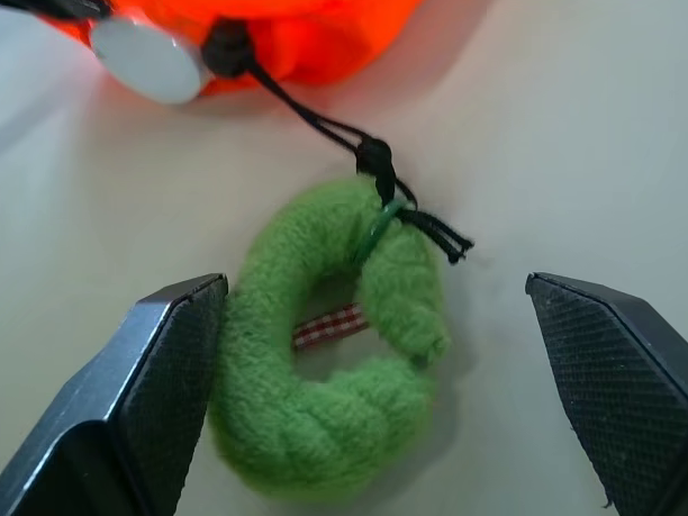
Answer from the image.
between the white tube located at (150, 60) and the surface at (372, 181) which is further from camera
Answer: the white tube located at (150, 60)
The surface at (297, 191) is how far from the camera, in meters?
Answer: 0.131 m
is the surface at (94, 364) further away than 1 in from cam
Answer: yes
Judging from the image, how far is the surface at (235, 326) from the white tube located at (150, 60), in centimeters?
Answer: 9.8 cm
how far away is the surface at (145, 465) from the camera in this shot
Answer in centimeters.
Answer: 6.1 cm
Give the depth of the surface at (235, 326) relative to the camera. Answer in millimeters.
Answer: 93 mm
